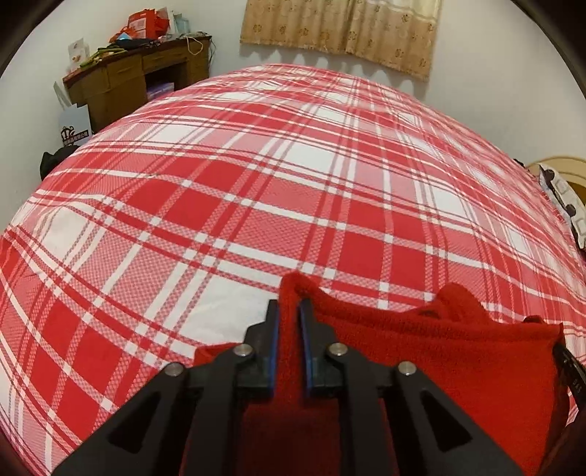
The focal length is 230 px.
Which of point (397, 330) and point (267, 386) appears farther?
point (397, 330)

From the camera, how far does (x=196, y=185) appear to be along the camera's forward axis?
0.161 m

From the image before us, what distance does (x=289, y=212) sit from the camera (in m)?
0.159

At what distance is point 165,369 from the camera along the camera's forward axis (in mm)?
61

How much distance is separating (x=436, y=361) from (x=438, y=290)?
0.056 meters

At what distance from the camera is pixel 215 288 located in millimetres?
120

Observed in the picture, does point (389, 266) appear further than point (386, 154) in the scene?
No

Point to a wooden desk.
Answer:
(128, 84)

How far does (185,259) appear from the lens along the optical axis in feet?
0.416

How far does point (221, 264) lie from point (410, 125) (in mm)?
454

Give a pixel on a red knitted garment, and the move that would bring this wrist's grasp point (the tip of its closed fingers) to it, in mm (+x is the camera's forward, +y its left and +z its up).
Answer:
[457, 351], offset (-39, -99, -24)

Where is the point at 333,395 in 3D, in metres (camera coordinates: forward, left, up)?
(0.063, -0.016, -0.049)

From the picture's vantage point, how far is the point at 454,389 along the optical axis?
8.1 centimetres

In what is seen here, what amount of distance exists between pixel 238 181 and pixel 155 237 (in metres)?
0.078

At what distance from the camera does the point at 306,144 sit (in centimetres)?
22.2

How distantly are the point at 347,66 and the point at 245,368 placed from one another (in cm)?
193.3

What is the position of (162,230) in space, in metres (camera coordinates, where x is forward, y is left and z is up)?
(0.135, 0.084, 0.013)

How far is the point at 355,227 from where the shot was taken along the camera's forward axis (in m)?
0.158

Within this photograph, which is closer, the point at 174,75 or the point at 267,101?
the point at 267,101
